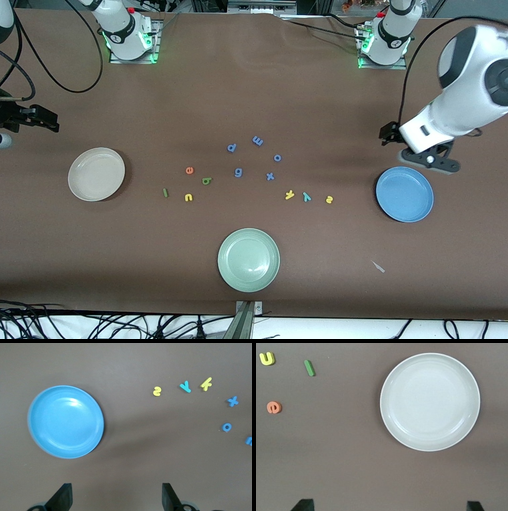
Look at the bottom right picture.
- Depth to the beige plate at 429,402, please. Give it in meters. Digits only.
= 0.53
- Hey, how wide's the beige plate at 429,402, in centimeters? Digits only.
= 20
